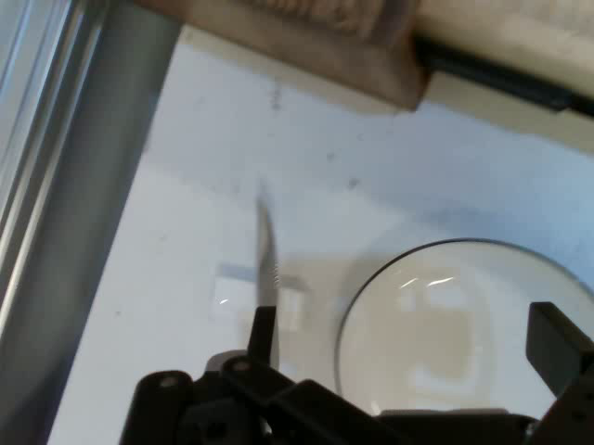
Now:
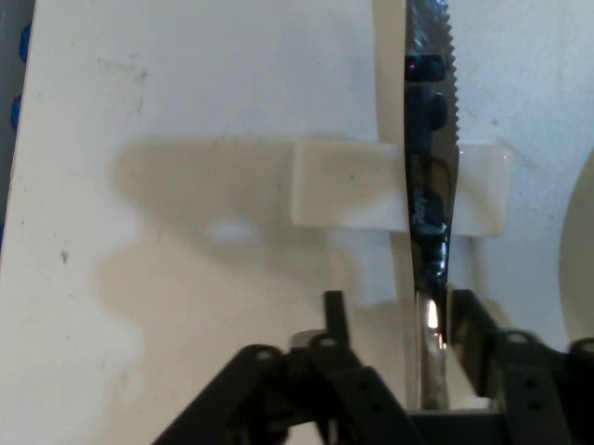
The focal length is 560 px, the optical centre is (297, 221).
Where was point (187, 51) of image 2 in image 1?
[182, 232]
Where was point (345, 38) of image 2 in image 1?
[247, 235]
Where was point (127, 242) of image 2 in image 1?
[143, 314]
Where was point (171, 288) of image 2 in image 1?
[158, 339]
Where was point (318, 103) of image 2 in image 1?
[233, 261]
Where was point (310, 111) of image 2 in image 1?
[229, 265]
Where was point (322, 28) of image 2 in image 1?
[238, 229]
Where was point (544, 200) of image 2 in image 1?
[327, 321]
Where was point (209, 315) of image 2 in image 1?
[172, 355]
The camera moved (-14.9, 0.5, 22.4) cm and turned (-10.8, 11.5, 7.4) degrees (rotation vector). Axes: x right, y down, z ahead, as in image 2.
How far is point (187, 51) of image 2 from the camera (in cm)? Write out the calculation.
In image 1: (182, 232)
Lens distortion: small
Corrected for the turn = (182, 232) rotated by (10.8, -11.5, -7.4) degrees = (51, 146)
Parallax in x = 51 - 187 = -136 px
Pixels from centre = 51 - 297 = -246 px
Depth = (focal length * move right - pixels from centre * move ahead) / parallax = (560 * (-14.9) - (-246) * 22.4) / (-136) = (-8344 - (-5510.4)) / (-136) = -2833.6 / (-136) = 20.8 cm
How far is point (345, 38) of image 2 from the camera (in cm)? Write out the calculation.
In image 1: (247, 235)
Lens distortion: small
Corrected for the turn = (247, 235) rotated by (10.8, -11.5, -7.4) degrees = (124, 141)
Parallax in x = 124 - 345 = -221 px
Pixels from centre = 124 - 297 = -173 px
Depth = (focal length * move right - pixels from centre * move ahead) / parallax = (560 * (-14.9) - (-173) * 22.4) / (-221) = (-8344 - (-3875.2)) / (-221) = -4468.8 / (-221) = 20.2 cm
